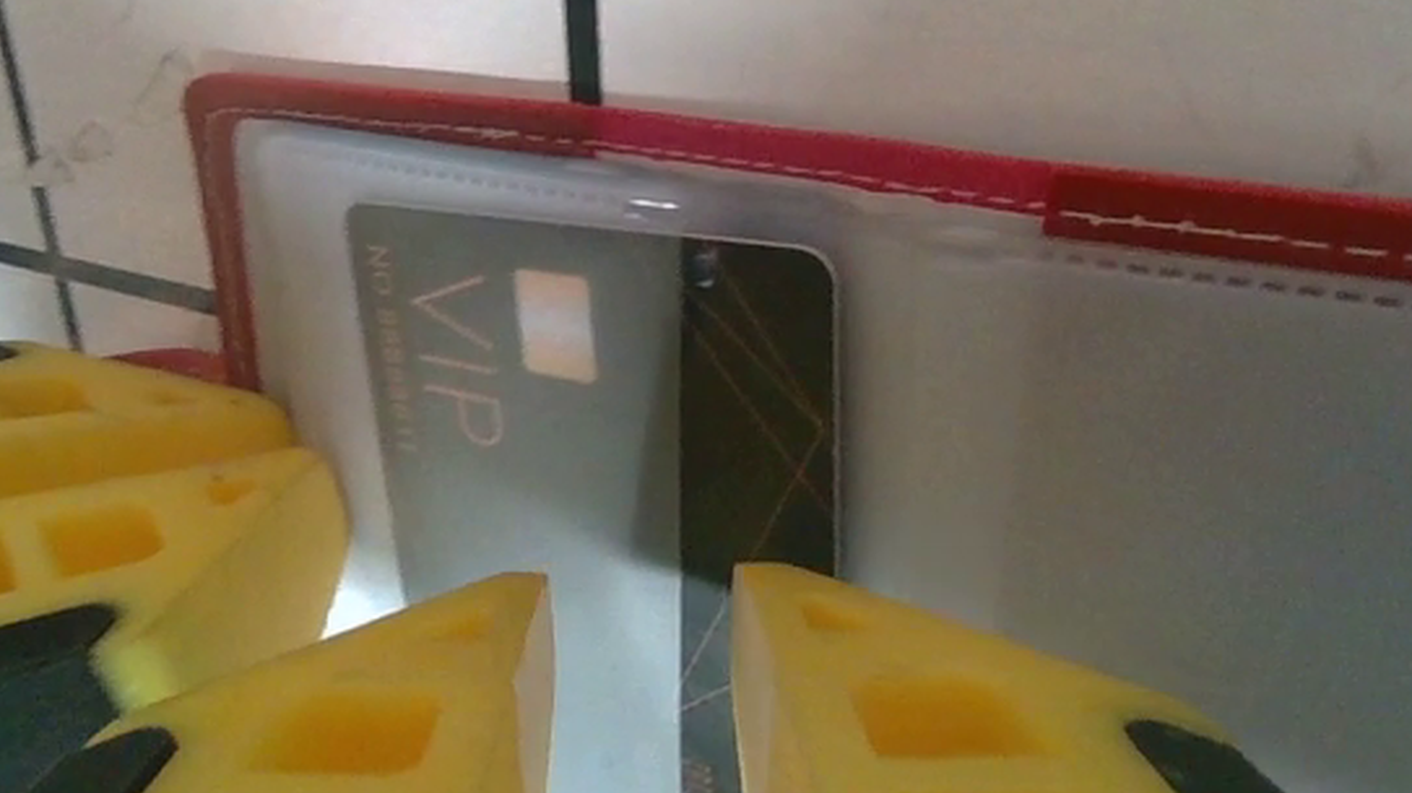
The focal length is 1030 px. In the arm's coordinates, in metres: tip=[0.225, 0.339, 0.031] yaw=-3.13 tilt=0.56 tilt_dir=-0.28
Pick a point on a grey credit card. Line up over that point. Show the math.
Grey credit card: pixel (604, 401)
Spot straight below the gripper: (693, 565)
Error right in the image ≈ -0.010 m
Error up in the image ≈ 0.015 m
Image right, in the arm's axes = (cos(yaw), sin(yaw)) = (cos(-3.13), sin(-3.13)) = (-1.000, -0.012)
Image up, in the arm's axes = (-sin(yaw), cos(yaw)) = (0.012, -1.000)
Move = error right * image right + error up * image up = -0.010 * (-1.000, -0.012) + 0.015 * (0.012, -1.000) = (0.010, -0.015) m
New position = tip + move = (0.225, 0.339) + (0.010, -0.015) = (0.235, 0.324) m
Distance to move = sqrt(0.010^2 + (-0.015)^2) = 0.018 m
Lined up already (within 0.02 m)? 0.018 < 0.02, so yes
